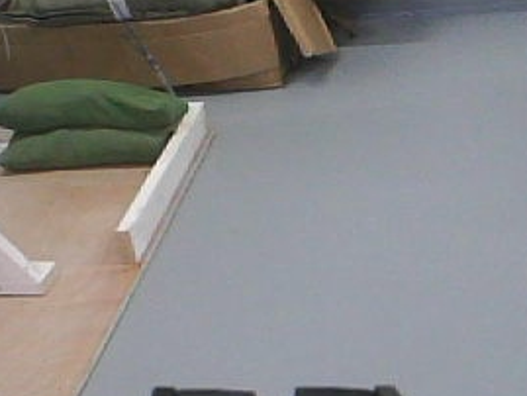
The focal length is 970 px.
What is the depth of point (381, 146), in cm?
233.3
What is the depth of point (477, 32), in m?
2.955
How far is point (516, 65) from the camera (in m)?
2.680
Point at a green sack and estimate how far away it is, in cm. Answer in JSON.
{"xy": [63, 104], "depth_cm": 233.1}
